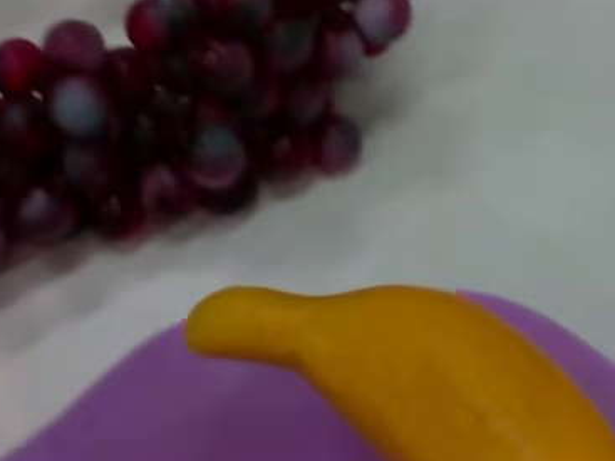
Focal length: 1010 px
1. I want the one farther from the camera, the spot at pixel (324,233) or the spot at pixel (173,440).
Looks like the spot at pixel (324,233).
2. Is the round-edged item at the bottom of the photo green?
No, it's purple.
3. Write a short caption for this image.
A banana over a purple curved item, with dark red grapes behind it on a pale surface.
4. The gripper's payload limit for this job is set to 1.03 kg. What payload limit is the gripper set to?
The payload limit is set to 1.03 kg.
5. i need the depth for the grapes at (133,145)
The depth is 30.2 cm.
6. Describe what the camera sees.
A yellow-orange banana, only partly in view, lies over a purple item with a curved edge at the bottom. A bunch of dark red grapes sits at the upper left, slightly blurred. Both are on a pale, plain surface.
